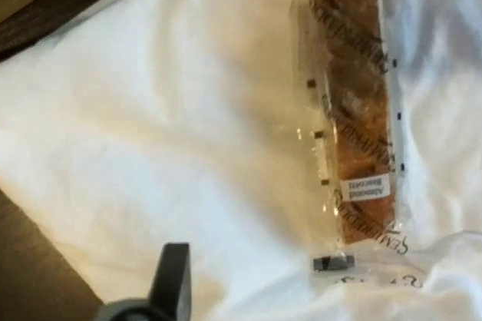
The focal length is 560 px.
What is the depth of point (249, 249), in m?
0.263
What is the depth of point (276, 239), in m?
0.263
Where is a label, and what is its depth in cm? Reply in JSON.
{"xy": [374, 186], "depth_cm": 25.5}
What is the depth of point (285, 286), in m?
0.267
